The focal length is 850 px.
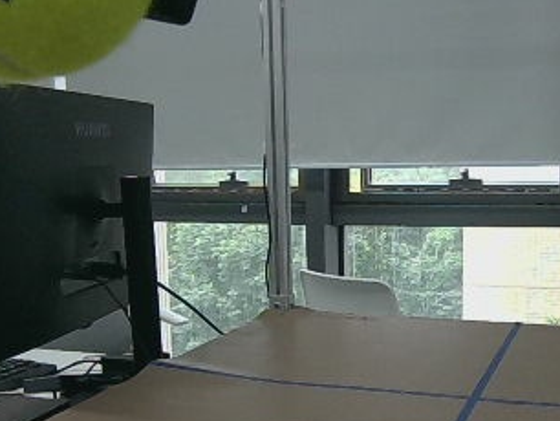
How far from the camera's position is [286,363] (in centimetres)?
105.4

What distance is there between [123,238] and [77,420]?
1.482ft

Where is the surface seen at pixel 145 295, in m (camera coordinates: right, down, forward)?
(-0.185, 0.118, 1.187)

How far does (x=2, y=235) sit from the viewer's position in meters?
0.992

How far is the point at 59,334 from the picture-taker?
1.116 m

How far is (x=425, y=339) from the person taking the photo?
116.7 centimetres

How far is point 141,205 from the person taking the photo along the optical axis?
119.5 centimetres

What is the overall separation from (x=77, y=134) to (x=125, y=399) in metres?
0.391

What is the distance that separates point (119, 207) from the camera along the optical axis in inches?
49.28

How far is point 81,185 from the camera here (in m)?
1.162

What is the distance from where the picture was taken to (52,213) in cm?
109.1

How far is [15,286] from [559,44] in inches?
73.78

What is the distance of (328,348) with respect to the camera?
3.680 feet

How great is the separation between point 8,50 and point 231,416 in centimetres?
70.1

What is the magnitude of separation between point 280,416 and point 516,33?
1893mm

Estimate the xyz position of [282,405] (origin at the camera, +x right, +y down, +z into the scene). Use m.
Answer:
(0.003, 0.206, 0.888)

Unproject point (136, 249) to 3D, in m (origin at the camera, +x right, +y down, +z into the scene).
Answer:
(-0.197, 0.055, 1.189)
